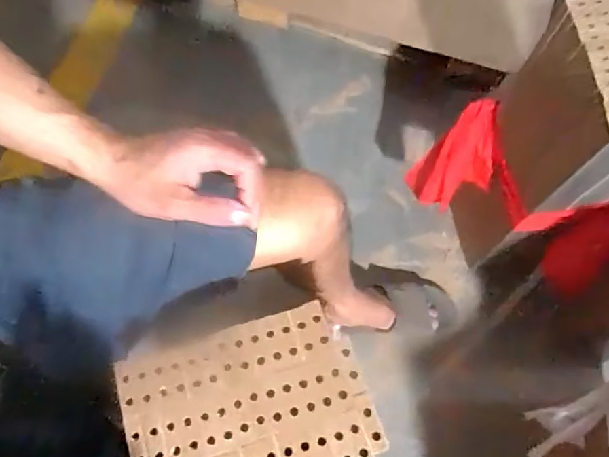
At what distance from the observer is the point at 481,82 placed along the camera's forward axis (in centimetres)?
109.9

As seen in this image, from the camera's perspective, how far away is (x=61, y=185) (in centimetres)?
49.4

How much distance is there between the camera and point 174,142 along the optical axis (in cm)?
38.9

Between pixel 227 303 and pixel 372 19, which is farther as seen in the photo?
pixel 372 19

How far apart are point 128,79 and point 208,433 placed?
2.929 ft

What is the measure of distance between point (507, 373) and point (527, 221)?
0.303 metres

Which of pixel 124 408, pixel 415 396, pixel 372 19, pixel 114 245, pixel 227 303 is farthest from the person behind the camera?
pixel 372 19

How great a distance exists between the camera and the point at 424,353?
96.0 cm

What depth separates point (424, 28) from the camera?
1376 millimetres

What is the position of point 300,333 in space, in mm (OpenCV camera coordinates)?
(-4, 98, 469)

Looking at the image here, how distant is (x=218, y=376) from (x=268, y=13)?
970 mm

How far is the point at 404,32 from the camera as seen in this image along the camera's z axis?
1.397m

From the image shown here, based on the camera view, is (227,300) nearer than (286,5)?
Yes

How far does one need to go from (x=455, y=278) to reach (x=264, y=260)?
567mm

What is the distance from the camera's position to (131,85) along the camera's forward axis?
1109 mm

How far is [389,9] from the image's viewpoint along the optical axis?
140.1cm

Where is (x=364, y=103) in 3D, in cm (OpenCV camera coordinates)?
(12.9, -27.2, 112.2)

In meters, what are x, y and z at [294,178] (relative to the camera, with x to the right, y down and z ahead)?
(-0.011, -0.050, 0.524)

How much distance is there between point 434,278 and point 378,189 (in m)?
0.225

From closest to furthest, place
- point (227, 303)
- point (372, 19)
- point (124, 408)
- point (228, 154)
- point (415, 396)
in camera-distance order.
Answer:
point (228, 154) < point (124, 408) < point (227, 303) < point (415, 396) < point (372, 19)

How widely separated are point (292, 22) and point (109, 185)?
3.012 ft

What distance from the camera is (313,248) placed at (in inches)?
21.26
